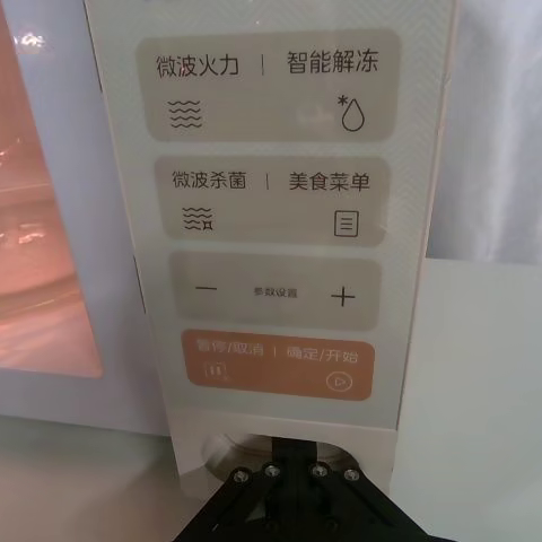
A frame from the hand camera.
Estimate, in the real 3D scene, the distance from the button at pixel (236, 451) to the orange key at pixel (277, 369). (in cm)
About 4.6 centimeters.

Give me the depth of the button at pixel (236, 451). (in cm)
About 16.3 centimeters.

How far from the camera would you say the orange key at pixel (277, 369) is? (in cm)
About 13.8 centimeters.

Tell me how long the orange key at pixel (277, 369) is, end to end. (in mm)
About 59 millimeters.

